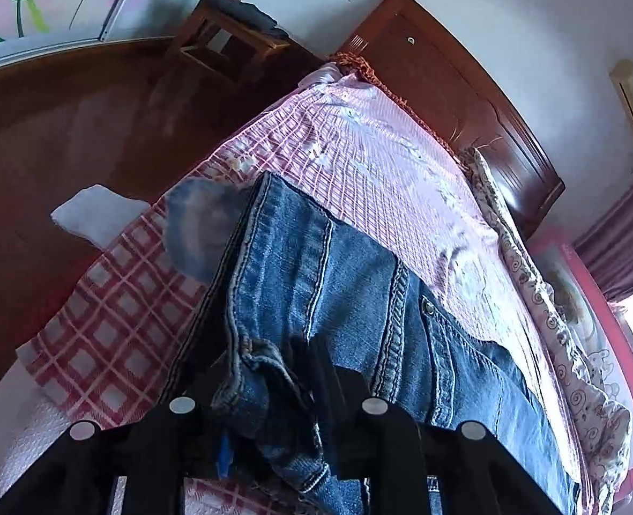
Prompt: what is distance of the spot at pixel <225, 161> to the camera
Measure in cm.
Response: about 20.1 centimetres

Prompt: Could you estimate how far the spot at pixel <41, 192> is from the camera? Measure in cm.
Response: about 54.6 centimetres

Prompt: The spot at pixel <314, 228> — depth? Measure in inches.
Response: about 7.0 inches

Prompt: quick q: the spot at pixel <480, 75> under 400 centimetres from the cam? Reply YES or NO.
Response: YES

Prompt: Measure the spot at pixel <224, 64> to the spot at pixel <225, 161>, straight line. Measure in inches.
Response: about 52.9 inches

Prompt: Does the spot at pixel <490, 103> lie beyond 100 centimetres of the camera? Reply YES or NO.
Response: YES

